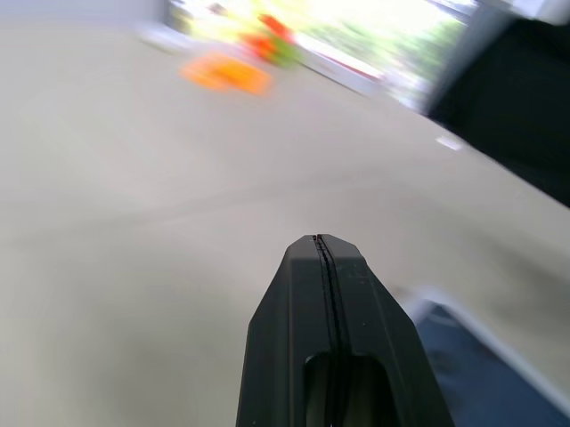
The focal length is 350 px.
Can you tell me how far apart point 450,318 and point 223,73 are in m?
0.359

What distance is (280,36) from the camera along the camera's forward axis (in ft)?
1.587

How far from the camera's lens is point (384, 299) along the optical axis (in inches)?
2.70

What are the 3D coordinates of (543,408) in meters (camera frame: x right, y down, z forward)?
(0.145, 0.108, 0.194)

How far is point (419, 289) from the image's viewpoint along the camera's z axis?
0.780 feet

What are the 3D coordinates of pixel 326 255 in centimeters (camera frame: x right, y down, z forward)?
(0.9, 0.9, 7.9)

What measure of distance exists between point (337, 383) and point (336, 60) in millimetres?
551

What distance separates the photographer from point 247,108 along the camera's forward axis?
0.377 metres

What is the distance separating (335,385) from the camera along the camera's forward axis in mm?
61

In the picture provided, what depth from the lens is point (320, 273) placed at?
0.072 meters

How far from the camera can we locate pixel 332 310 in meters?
0.064

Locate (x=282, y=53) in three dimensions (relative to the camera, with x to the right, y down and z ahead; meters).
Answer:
(-0.004, -0.238, 0.507)

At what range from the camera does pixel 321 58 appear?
0.535 metres

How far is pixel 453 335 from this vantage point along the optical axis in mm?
213
